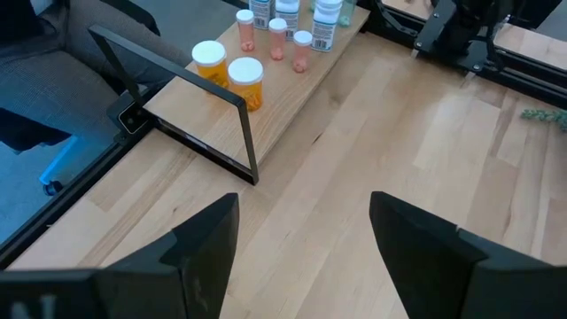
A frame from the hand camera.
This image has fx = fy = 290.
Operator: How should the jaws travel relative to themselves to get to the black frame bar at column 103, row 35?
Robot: Left by 7.9 inches / up by 2.8 inches / forward by 9.0 inches.
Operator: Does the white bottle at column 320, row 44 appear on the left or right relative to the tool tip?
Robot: Right.
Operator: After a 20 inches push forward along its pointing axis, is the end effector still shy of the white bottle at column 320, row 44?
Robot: Nope.
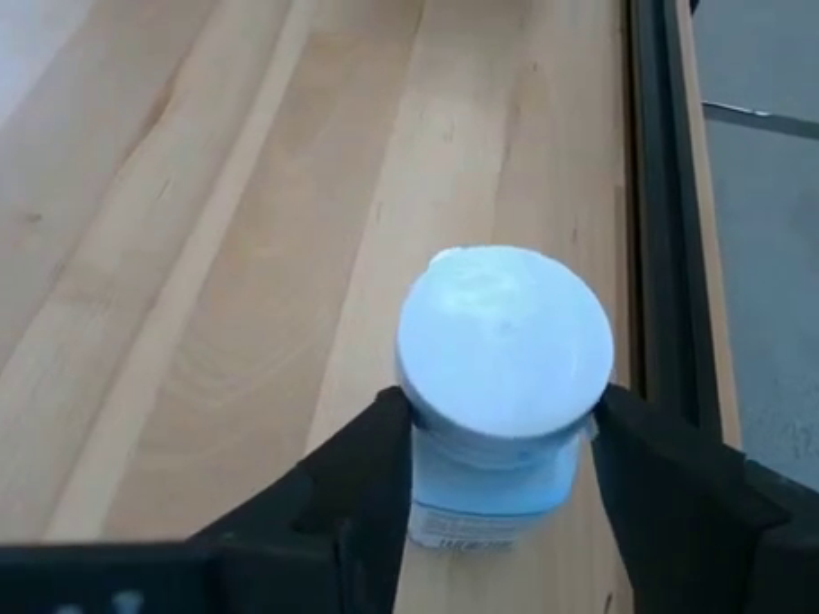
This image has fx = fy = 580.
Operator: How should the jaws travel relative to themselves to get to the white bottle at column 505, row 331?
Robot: Left by 0.1 inches / up by 0.7 inches / back by 0.1 inches.
